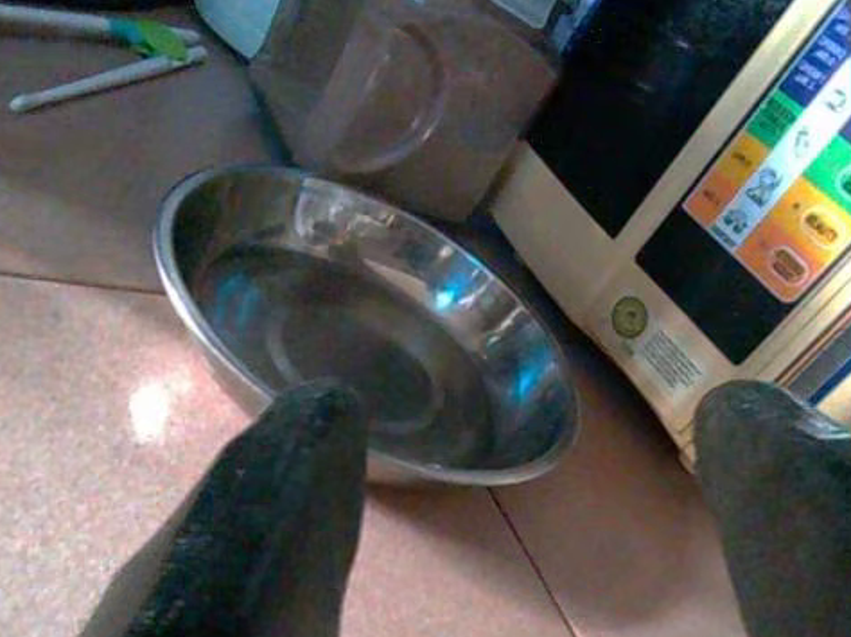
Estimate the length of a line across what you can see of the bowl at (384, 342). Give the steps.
Physical size ≈ 15.5 cm
Endpoints: (161, 218), (570, 446)
Size in the image = √((570 − 161)² + (446 − 218)²) = 468 px
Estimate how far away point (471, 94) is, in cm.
33.5
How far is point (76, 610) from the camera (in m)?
0.16
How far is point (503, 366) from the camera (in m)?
0.31
